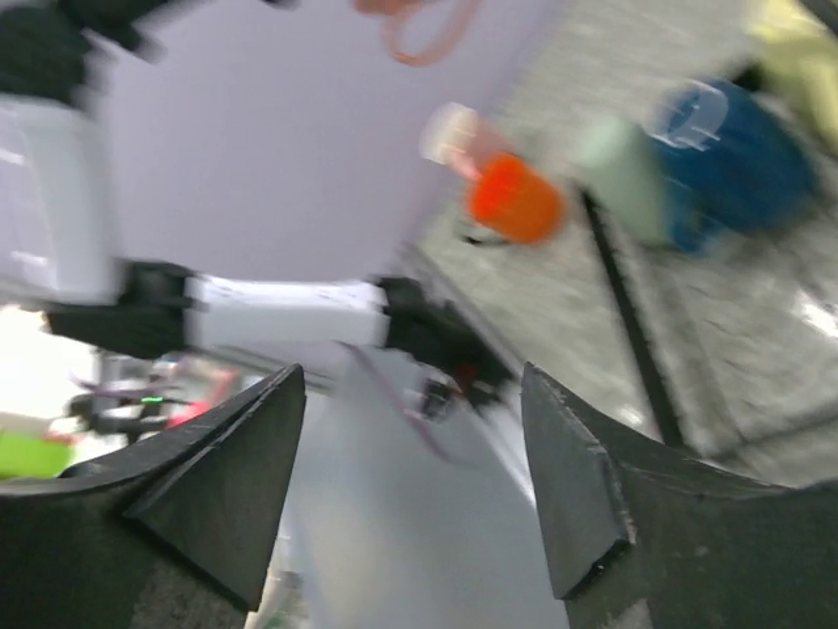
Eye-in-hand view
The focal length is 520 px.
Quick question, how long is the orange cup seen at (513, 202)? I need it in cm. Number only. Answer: 11
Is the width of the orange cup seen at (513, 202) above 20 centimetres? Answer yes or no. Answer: No
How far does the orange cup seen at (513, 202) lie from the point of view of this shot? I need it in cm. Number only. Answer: 58
